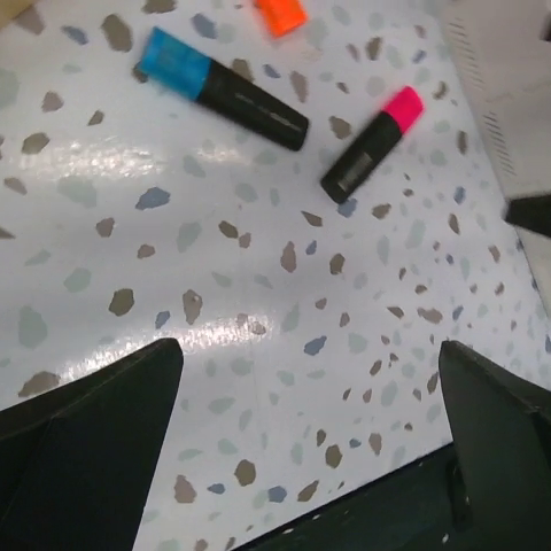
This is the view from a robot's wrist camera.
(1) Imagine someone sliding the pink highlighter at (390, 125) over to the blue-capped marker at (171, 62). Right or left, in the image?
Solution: left
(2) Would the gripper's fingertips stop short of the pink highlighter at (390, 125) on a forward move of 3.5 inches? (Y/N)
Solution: Y
